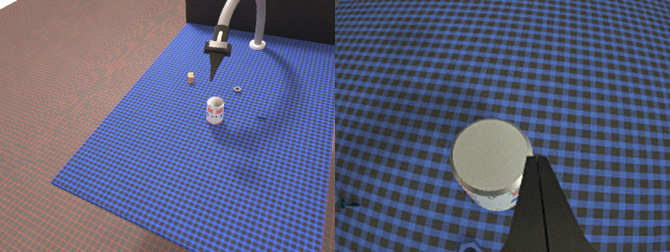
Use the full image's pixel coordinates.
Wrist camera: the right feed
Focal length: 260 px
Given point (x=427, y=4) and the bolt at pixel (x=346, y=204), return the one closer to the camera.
the bolt at pixel (x=346, y=204)

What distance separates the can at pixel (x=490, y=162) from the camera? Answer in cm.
22.0 cm

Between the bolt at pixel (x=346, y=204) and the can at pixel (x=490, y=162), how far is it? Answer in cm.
23.2 cm

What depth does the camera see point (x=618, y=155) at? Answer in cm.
33.0 cm

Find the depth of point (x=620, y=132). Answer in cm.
34.5 cm

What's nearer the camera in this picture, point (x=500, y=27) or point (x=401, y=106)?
point (x=401, y=106)

